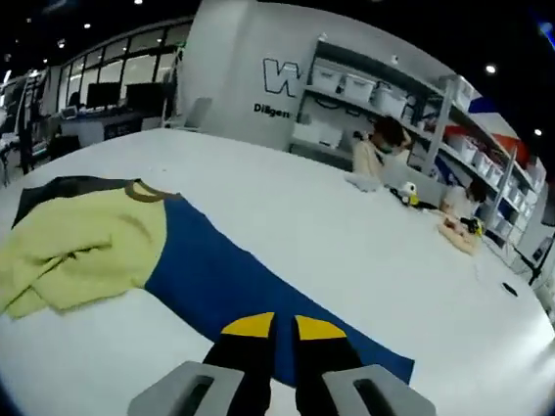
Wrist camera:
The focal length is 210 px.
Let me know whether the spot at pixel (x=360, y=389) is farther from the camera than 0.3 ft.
no

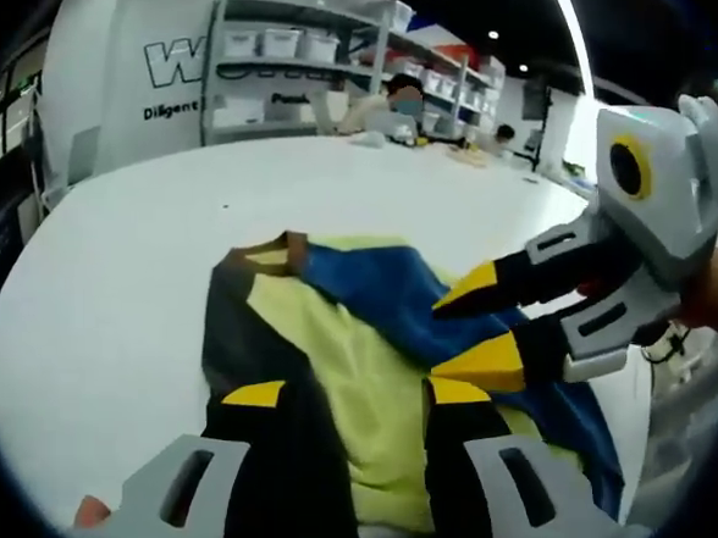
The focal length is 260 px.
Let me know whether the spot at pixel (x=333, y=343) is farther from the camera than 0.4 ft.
yes

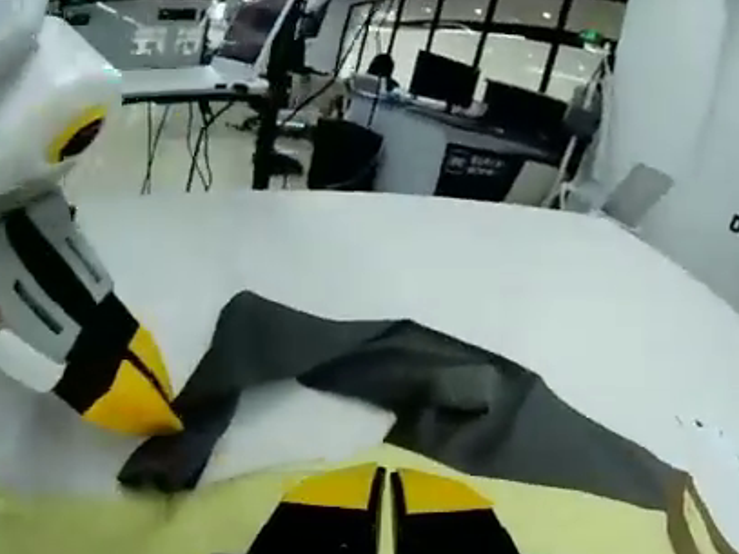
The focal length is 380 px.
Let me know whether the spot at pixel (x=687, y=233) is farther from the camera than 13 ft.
no

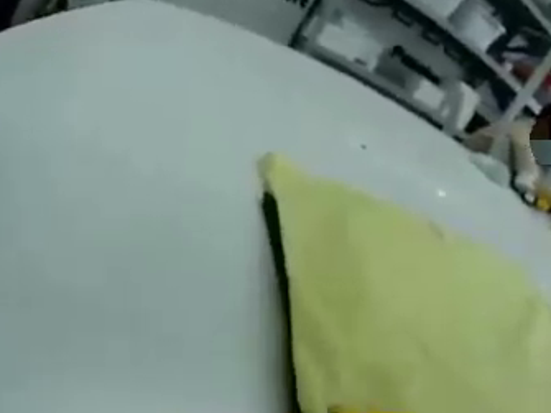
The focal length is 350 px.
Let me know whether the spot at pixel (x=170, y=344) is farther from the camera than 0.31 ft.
yes

